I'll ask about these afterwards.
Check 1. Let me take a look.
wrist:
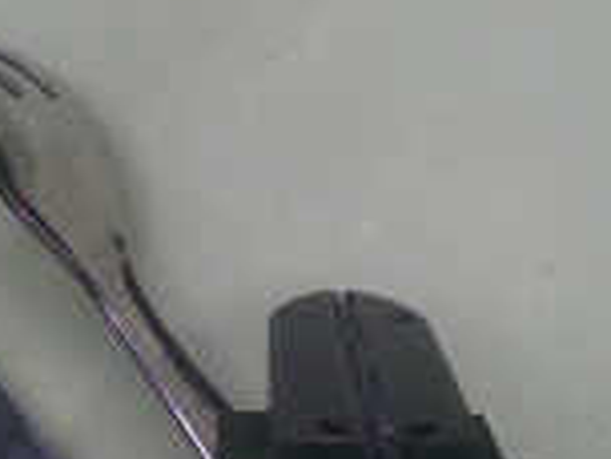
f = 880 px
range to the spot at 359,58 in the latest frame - 5 inches
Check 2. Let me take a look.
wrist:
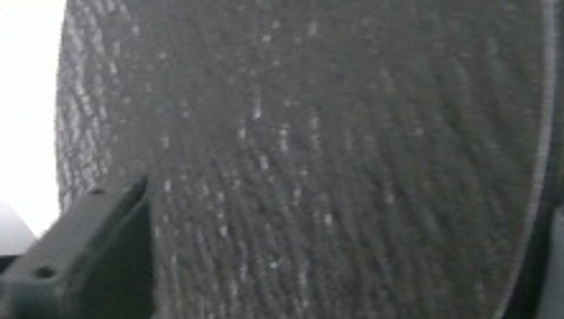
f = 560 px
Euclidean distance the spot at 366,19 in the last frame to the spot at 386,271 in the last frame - 2 inches
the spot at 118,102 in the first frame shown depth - 5 inches
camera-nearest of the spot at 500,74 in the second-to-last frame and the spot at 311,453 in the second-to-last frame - the spot at 311,453 in the second-to-last frame
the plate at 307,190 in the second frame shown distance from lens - 6 inches
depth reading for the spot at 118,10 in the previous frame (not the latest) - 6 inches
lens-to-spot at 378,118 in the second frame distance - 5 inches
